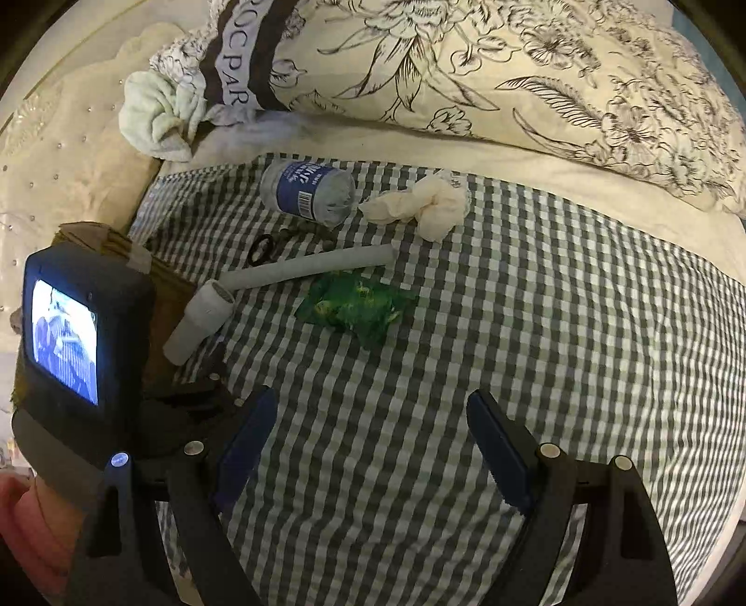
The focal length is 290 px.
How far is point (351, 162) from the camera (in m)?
0.312
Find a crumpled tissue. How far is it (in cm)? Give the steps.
Position in the image: (420, 205)
Edge pixels: (408, 185), (431, 242)
Size in the image = √((431 - 408)² + (242 - 185)²) = 61 px
True size ≈ 5.6 cm
Distance from the camera = focal length · true size / size in the image = 290 · 5.6 / 61 = 26.6 cm
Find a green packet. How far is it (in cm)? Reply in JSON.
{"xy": [356, 310], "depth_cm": 23.0}
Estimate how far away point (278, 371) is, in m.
0.245
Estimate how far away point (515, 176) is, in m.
0.272
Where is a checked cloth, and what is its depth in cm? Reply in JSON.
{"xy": [466, 373], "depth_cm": 21.8}
